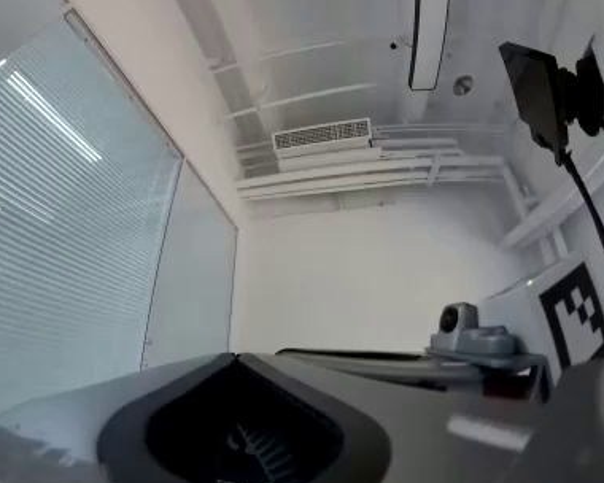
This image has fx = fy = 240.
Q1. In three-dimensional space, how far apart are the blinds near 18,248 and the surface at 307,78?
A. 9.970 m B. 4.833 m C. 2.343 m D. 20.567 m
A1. C

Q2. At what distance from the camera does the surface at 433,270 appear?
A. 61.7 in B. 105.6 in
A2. B

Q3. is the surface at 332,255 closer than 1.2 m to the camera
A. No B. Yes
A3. A

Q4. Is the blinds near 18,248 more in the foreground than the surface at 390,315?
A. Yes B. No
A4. A

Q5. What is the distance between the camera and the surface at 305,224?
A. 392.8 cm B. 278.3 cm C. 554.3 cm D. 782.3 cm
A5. B

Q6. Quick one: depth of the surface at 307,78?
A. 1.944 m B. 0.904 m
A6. A

